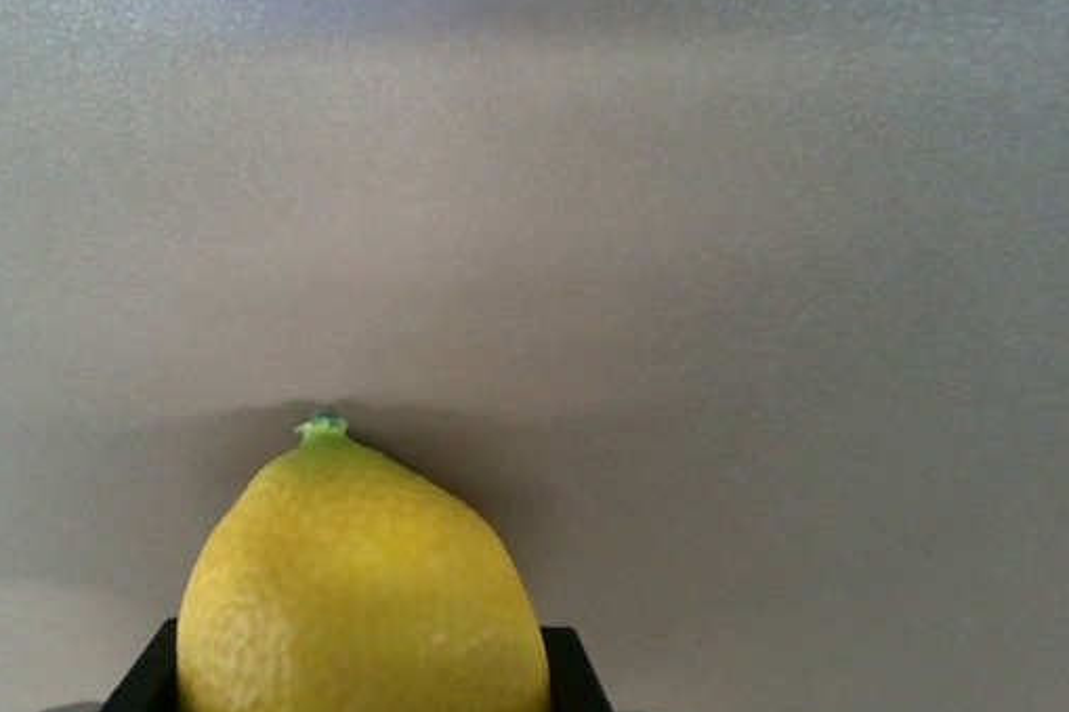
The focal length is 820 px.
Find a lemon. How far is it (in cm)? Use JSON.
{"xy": [366, 696], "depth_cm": 11.0}
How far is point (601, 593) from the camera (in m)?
0.174
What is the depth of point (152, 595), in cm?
18.1
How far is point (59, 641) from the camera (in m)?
0.190
